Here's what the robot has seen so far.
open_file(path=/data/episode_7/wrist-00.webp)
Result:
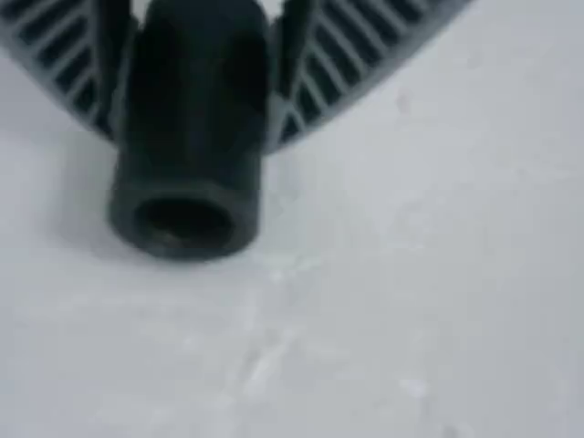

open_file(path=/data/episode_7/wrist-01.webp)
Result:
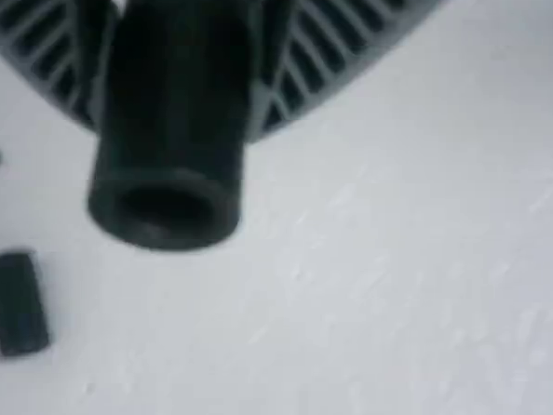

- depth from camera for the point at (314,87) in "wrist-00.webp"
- 8.2 cm from the camera.
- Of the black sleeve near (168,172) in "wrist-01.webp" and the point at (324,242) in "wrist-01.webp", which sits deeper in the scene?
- The point at (324,242) in "wrist-01.webp" is the farther one.
